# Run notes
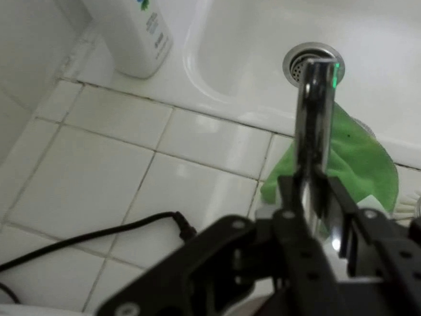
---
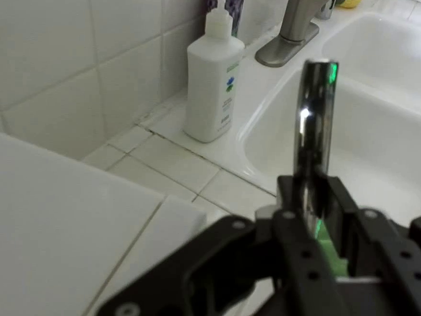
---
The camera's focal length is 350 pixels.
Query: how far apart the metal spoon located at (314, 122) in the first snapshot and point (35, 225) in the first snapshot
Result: It comes to 12 in.
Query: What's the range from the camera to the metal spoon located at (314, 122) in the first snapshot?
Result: 7 in.
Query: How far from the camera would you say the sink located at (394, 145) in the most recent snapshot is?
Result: Its depth is about 29 in.
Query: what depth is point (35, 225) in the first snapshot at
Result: Estimated at 14 in.
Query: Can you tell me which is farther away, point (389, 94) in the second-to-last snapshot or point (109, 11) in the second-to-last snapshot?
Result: Point (389, 94) in the second-to-last snapshot is further away.
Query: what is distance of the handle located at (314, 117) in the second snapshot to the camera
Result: It's roughly 6 in from the lens.
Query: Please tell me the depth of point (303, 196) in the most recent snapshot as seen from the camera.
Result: That's 7 in.
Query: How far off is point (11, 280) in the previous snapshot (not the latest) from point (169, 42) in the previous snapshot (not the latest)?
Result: Best guess: 11 in.
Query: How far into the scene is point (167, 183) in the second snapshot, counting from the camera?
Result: 18 in.
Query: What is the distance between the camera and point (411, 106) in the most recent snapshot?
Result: About 28 in from the camera.
